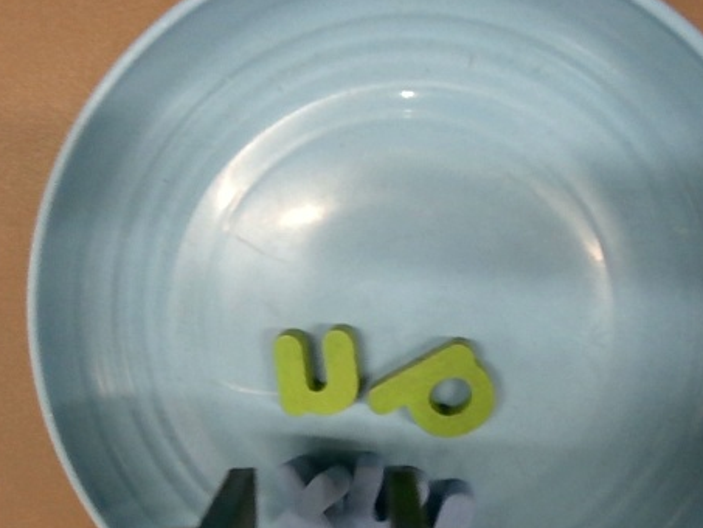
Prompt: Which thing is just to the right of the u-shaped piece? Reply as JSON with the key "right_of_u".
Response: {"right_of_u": "letter-shaped piece with a round hole"}

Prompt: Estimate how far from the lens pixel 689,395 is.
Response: 15.8 centimetres.

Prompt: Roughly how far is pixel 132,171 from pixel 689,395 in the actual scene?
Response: 16.2 centimetres.

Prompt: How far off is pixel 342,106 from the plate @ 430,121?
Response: 2.4 centimetres.

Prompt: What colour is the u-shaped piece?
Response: Yellowish green

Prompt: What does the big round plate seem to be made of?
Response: Shiny plastic

